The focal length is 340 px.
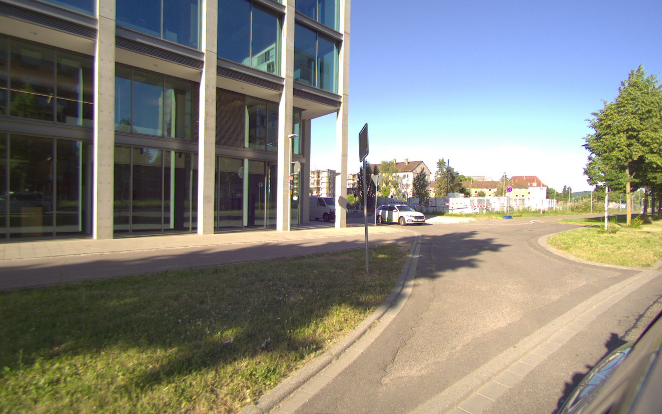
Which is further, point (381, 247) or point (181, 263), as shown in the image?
point (381, 247)

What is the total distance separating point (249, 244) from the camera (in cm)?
1188

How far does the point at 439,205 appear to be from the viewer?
37.0 m

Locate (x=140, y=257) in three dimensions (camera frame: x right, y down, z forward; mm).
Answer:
(-4891, 1368, 8987)

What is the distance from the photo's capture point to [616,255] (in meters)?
9.76

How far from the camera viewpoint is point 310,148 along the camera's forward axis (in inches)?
911

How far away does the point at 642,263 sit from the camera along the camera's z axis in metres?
8.83

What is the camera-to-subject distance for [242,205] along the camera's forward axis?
1762cm

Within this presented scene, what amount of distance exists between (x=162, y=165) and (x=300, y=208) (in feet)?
26.5

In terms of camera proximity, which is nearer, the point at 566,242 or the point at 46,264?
the point at 46,264

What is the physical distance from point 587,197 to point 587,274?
73388 mm

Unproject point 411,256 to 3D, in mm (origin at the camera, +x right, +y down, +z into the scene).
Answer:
(2353, 1418, 9429)

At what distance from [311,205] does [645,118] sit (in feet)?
77.9

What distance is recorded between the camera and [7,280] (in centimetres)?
638

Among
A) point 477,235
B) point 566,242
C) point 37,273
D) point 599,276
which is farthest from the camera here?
point 477,235

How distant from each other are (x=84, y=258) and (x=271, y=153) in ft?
37.7

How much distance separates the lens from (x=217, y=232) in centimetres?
1599

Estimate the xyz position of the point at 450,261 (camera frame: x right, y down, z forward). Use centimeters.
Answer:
(328, 149, 910)

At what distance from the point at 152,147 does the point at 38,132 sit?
3.80 m

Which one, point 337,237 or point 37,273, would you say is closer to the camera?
point 37,273

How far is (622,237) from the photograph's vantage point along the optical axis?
1432 cm

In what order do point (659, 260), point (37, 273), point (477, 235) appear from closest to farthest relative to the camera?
point (37, 273) → point (659, 260) → point (477, 235)

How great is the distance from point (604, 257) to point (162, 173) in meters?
16.2
